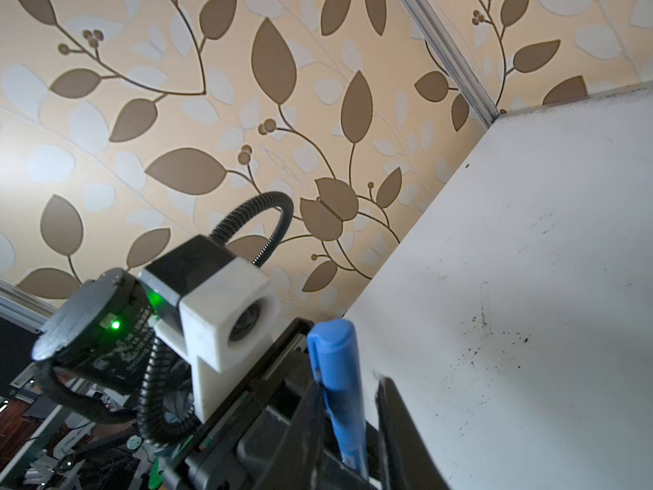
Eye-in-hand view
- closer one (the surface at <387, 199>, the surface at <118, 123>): the surface at <118, 123>
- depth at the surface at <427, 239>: 0.607 meters
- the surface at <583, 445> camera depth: 0.236 meters
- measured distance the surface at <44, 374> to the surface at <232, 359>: 0.120 meters
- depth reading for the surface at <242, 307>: 0.108 meters
